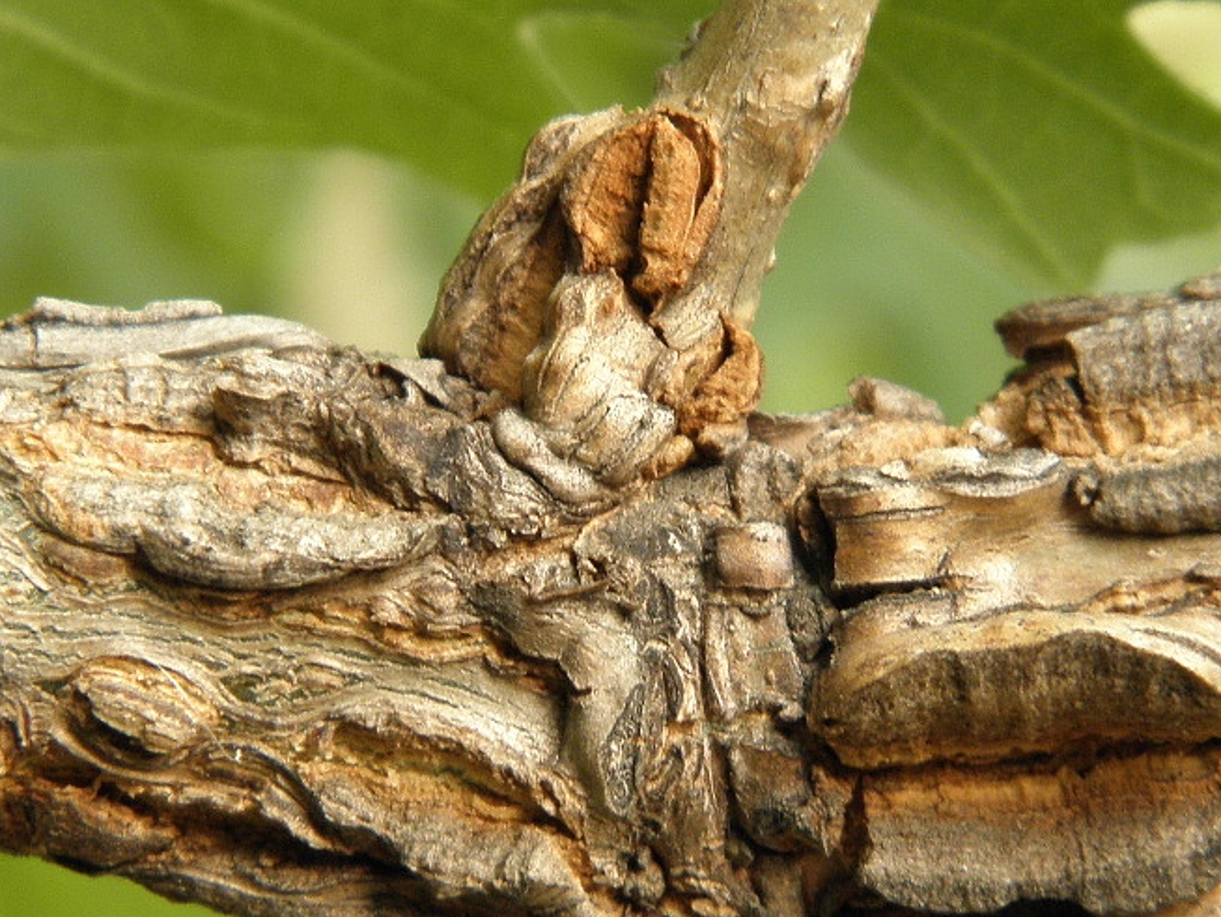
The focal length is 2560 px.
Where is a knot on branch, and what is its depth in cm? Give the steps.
Pixel: (600, 309)
Opposite edges: (594, 508), (613, 111)
Size in pixels = sqrt((613 - 594)^2 + (508 - 111)^2) = 397 px
Physical size: about 1.6 cm
Depth = focal length * physical size / size in pixels = 2560 * 1.6 / 397 = 10.3 cm
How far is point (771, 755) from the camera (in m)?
0.102
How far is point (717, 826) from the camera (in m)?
0.102
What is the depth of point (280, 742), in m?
0.100
